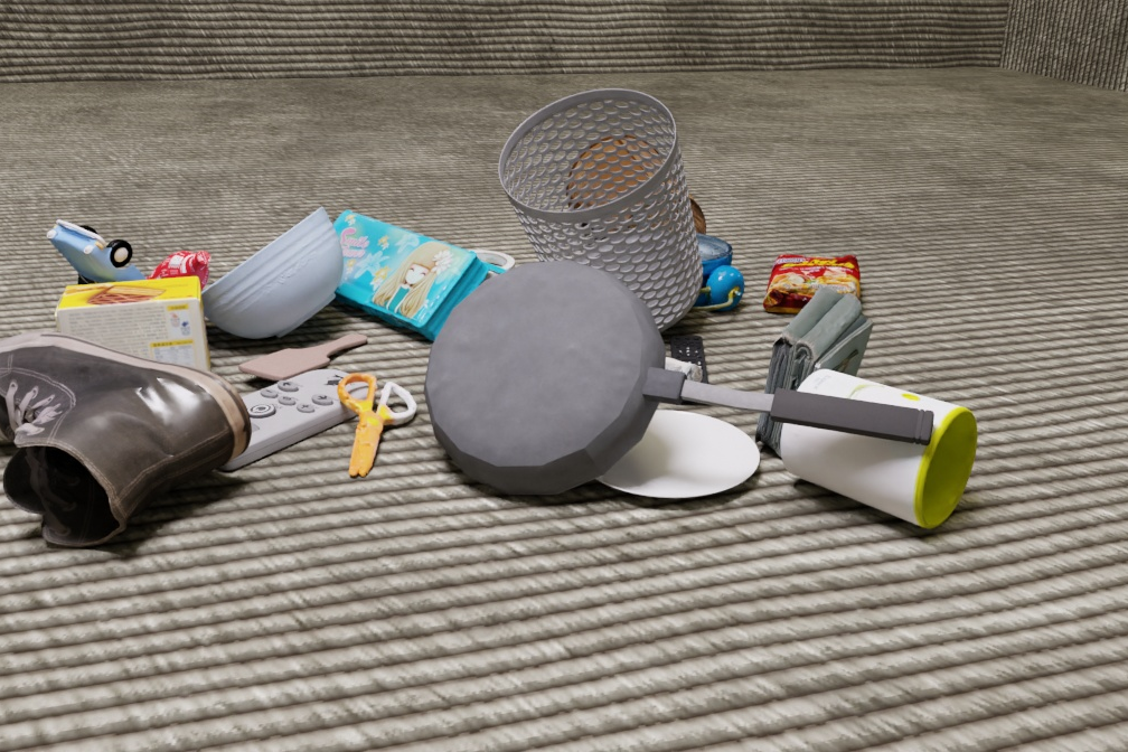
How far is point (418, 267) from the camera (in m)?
1.012
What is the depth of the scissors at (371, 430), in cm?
77.6
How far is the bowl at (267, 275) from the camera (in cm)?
95.6
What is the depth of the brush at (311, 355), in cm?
90.8
